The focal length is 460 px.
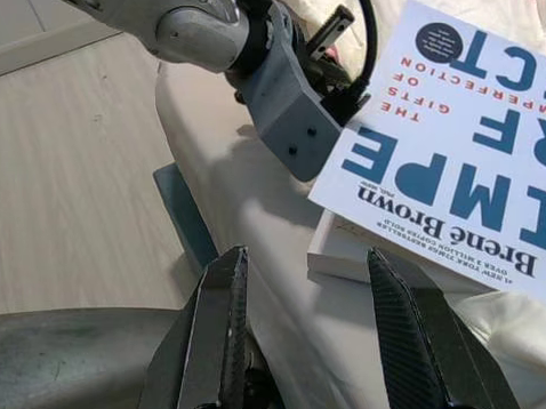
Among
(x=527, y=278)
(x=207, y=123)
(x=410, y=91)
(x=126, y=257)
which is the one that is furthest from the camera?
(x=126, y=257)

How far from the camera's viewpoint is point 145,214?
1176mm

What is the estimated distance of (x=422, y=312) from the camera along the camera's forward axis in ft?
0.268

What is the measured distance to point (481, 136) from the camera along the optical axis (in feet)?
0.816

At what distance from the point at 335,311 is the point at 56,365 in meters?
0.191

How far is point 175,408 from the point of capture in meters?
0.068

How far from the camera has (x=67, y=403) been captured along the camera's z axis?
1.002 feet

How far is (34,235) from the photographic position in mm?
1158

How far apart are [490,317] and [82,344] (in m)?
0.267

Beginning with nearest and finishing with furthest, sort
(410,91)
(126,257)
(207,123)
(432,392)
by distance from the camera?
(432,392)
(410,91)
(207,123)
(126,257)

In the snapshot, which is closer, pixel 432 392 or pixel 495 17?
pixel 432 392

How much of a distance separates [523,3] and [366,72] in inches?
7.23

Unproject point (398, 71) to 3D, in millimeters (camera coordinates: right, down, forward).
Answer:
(75, -80, 275)

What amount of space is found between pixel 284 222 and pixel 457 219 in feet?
0.426

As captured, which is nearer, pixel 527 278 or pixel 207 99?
pixel 527 278

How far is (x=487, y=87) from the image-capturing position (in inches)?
10.64

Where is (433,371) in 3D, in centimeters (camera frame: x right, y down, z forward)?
(2.5, 2.6, 7.1)

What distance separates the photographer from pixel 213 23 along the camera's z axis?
0.254 meters

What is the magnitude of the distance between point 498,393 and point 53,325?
1.084 feet

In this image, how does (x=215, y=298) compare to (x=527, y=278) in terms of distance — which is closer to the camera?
(x=215, y=298)

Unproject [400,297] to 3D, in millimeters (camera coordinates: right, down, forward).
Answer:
(24, 17, 87)

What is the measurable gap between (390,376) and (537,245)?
154 mm

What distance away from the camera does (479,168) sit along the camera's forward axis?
236mm
